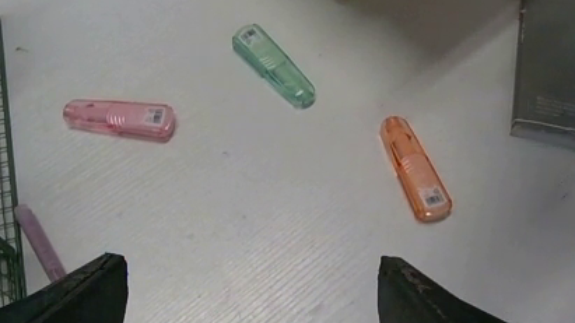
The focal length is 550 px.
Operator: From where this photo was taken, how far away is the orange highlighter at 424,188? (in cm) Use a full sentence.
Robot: From the viewpoint of this photo, the orange highlighter at 424,188 is 39.0 centimeters away.
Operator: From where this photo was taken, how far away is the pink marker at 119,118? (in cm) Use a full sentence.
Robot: From the viewpoint of this photo, the pink marker at 119,118 is 41.4 centimeters away.
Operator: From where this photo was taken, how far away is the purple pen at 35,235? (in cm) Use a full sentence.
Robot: From the viewpoint of this photo, the purple pen at 35,235 is 38.3 centimeters away.
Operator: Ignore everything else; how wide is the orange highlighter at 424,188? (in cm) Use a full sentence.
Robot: A grasp on the orange highlighter at 424,188 requires a jaw opening of about 2.6 centimeters.
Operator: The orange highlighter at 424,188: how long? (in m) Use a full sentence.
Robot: Lengthwise, the orange highlighter at 424,188 comes in at around 0.087 meters.
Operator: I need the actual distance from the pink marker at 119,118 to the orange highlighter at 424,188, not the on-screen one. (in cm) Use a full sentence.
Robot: A string stretched from the pink marker at 119,118 to the orange highlighter at 424,188 would measure 23.1 centimeters.
